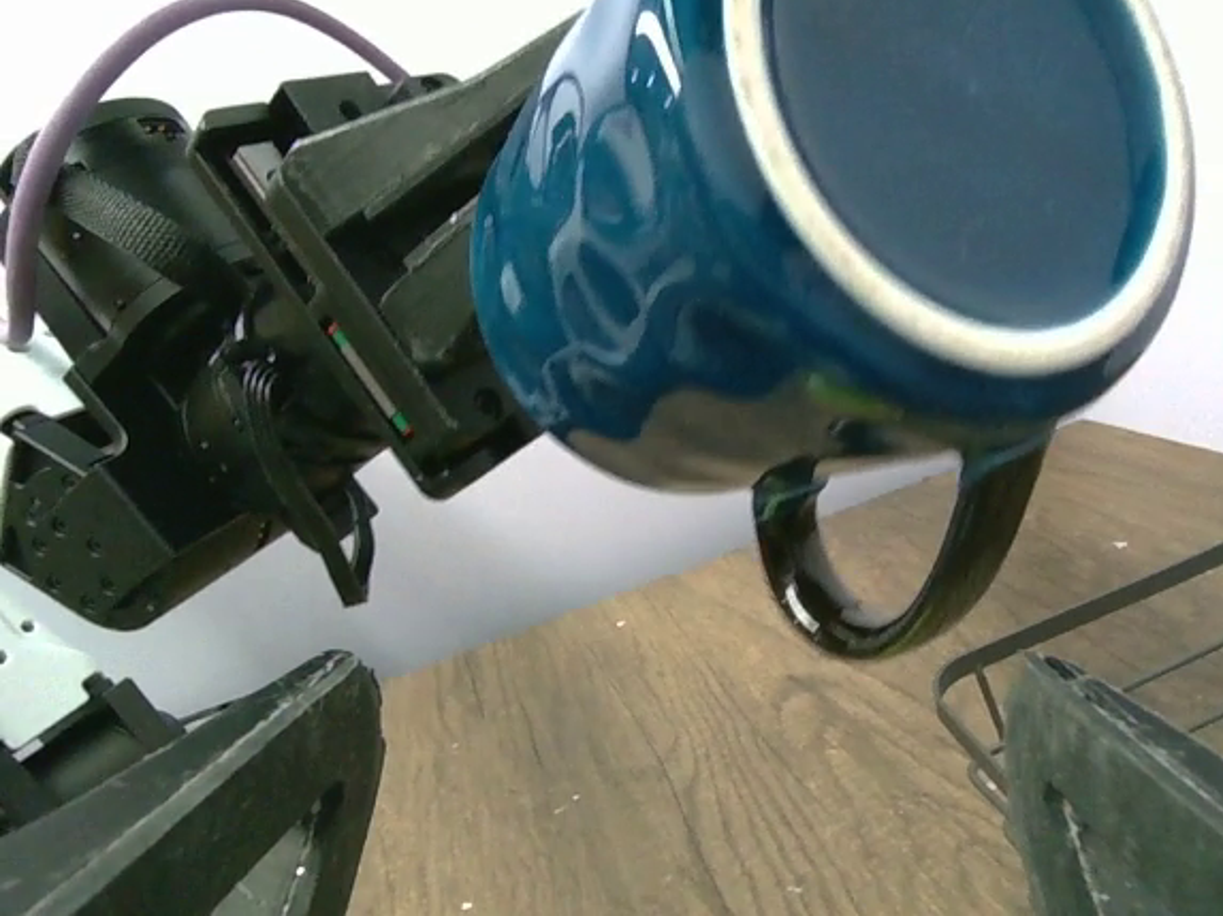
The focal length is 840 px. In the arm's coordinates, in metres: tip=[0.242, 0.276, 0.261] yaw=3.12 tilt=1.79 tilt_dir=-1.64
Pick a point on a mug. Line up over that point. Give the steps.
Mug: pixel (837, 195)
Going straight down, the gripper lands: below the picture
Error right in the picture: about 0.027 m
Error up in the picture: about 0.004 m
Picture right, in the arm's axes = (cos(yaw), sin(yaw)) = (cos(3.12), sin(3.12)) = (-1.000, 0.022)
Picture up, in the arm's axes = (-sin(yaw), cos(yaw)) = (-0.022, -1.000)
Move = error right * picture right + error up * picture up = 0.027 * (-1.000, 0.022) + 0.004 * (-0.022, -1.000) = (-0.027, -0.003) m
Goal = tip + move = (0.242, 0.276) + (-0.027, -0.003) = (0.215, 0.273) m
Distance to move = sqrt((-0.027)^2 + (-0.003)^2) = 0.027 m
Lined up to begin with (within 0.02 m)? 0.027 >= 0.02, so no
